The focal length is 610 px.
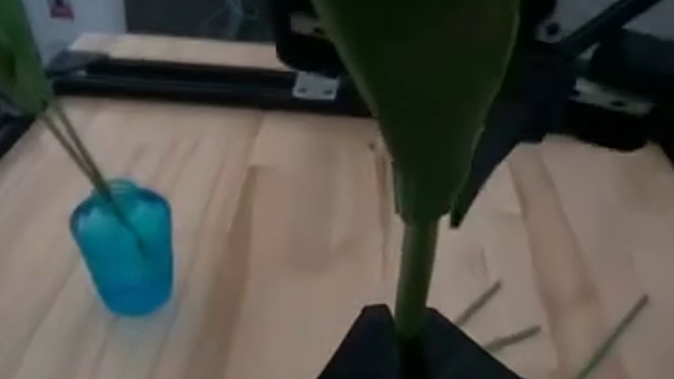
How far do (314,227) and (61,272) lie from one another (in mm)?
218

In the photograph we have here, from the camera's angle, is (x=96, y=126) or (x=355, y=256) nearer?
(x=355, y=256)

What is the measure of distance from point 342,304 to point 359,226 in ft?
0.336

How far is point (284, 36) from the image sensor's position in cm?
30.4

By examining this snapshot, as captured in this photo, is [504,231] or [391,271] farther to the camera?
[504,231]

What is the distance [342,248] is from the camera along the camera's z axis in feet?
1.781

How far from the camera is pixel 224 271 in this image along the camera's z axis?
0.513 metres

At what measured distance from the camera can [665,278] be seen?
531 millimetres

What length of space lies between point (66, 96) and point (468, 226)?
494mm

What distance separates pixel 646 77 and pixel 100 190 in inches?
13.36

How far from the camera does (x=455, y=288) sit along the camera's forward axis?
509 mm

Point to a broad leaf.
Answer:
[430, 44]

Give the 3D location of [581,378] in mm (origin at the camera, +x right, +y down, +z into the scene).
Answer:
(181, 140, 436)

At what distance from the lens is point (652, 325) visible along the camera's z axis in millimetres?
485

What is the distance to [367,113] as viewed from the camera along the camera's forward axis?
0.731m

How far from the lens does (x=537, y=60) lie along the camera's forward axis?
0.264m

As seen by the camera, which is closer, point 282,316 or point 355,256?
point 282,316

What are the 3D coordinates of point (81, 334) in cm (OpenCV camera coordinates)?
(-18.9, 10.8, 44.9)
